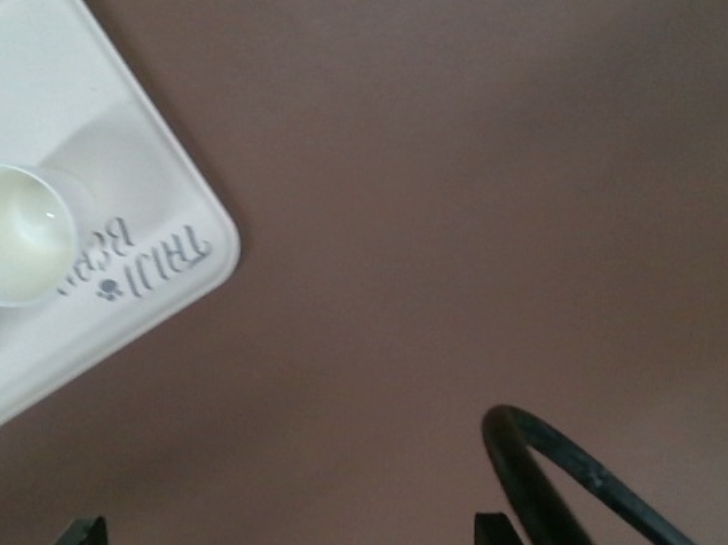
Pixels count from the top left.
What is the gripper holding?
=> Nothing visible
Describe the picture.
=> A white tray with dark lettering and a white cup on it sits at the left of a plain brown surface, with a bent black cable-like loop at the lower right.
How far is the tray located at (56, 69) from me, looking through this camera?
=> 37.3 cm.
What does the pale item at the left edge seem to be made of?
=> White plastic
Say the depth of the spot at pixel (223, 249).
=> 41.3 cm.
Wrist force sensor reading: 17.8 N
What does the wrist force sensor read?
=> The wrist force sensor reads 17.8 N.
